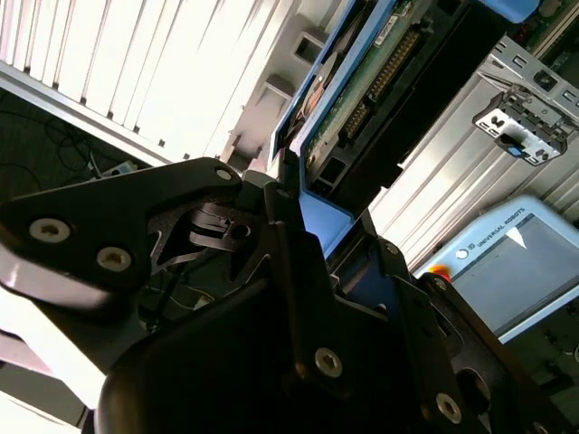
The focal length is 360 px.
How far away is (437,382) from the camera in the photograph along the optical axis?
0.077 meters

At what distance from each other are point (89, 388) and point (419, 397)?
0.063 m

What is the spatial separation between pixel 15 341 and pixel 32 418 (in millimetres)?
432

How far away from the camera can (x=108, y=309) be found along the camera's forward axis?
0.218ft

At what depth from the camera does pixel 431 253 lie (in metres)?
0.585

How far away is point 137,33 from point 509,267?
627 mm

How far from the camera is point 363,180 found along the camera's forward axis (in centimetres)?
13.2

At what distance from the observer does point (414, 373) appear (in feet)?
0.250

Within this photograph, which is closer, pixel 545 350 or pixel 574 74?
pixel 574 74

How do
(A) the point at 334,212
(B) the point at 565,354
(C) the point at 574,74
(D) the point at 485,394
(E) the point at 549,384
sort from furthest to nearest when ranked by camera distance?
(E) the point at 549,384, (B) the point at 565,354, (C) the point at 574,74, (A) the point at 334,212, (D) the point at 485,394

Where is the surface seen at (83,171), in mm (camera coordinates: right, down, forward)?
(-845, -181, 1467)

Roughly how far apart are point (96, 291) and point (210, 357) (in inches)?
0.93

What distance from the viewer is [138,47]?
1.499 feet

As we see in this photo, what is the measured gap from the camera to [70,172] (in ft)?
4.832

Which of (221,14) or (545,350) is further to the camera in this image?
(545,350)

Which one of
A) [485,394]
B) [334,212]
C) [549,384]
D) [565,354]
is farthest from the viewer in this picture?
[549,384]

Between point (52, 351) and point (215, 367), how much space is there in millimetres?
31

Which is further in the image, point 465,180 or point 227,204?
point 465,180

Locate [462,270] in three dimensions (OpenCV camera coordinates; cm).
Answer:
(27.2, 8.7, 55.5)

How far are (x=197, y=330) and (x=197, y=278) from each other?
166.4cm

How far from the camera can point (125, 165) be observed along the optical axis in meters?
1.438

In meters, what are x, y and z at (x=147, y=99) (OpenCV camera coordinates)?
(-0.193, -0.160, 0.490)

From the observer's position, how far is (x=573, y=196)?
51.7cm
